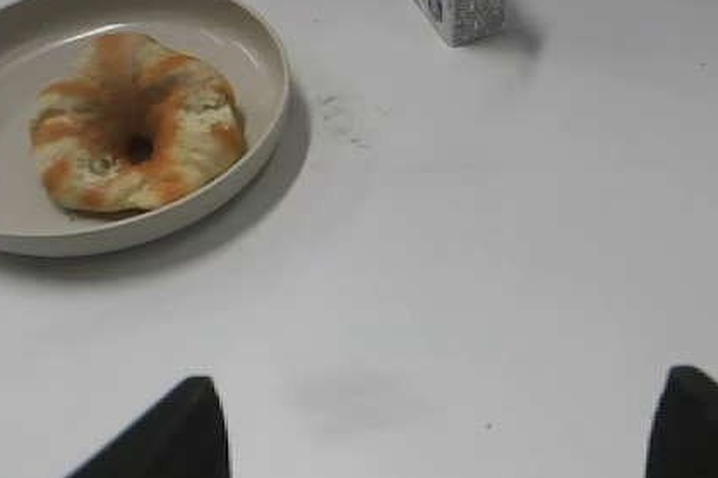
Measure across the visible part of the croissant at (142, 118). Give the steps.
True span ≈ 10.2 cm
Opposite edges: (33, 148), (233, 94)
Apparent span = sqrt((233 - 33)^2 + (148 - 94)^2) = 207 px
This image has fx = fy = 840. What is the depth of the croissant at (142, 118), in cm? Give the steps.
Depth = focal length * true span / apparent span = 840 * 10.2 / 207 = 41.4 cm
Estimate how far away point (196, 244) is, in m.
0.422
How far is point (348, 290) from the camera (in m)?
0.399
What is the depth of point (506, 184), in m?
0.437
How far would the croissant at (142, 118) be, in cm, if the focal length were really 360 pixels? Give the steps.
Depth = focal length * true span / apparent span = 360 * 10.2 / 207 = 17.7 cm
